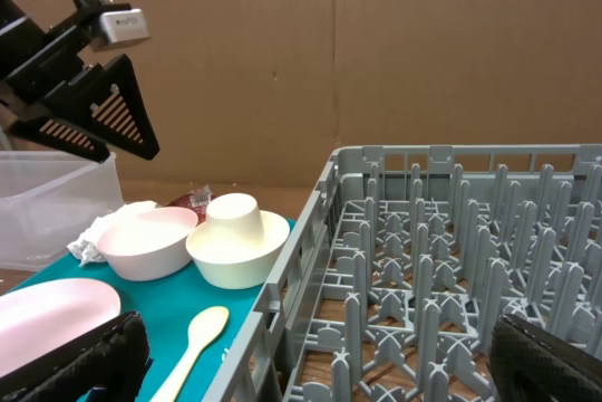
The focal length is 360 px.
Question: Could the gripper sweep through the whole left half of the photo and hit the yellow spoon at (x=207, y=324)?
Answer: yes

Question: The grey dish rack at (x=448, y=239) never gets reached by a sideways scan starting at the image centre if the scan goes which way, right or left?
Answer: left

